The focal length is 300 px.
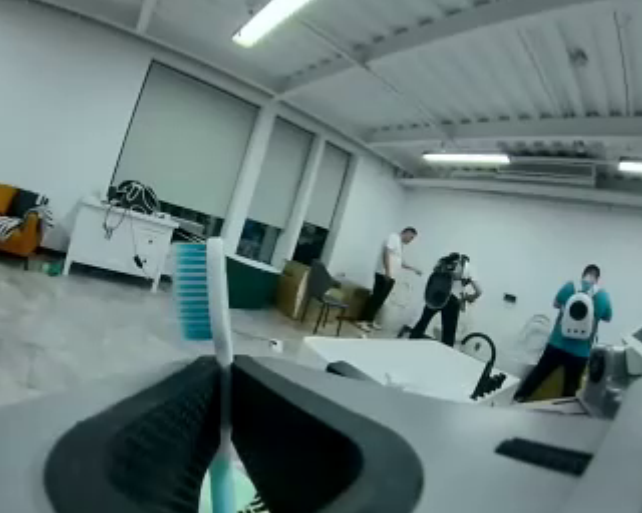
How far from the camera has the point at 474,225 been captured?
5.043 metres

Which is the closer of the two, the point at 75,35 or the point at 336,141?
the point at 75,35

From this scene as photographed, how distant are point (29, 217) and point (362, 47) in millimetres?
3563

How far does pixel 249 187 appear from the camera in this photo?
396.1 cm

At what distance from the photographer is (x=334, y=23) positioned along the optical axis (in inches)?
90.74

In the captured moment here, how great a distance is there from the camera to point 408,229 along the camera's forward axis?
15.360ft

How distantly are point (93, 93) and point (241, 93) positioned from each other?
1.936 meters

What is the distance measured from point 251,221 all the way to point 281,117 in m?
1.591

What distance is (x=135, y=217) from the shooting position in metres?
2.564

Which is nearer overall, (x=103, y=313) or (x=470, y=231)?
(x=103, y=313)

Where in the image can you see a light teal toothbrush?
(221, 481)

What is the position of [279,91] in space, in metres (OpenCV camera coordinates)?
(-0.443, -2.161, 3.609)

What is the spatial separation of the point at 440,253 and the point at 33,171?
19.811 feet

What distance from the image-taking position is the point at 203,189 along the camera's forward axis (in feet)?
11.920

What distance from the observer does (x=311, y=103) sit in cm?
407.3

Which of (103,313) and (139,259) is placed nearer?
(103,313)

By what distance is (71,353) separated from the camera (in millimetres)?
1357

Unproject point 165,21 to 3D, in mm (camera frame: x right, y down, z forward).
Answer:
(-1550, -2612, 2408)
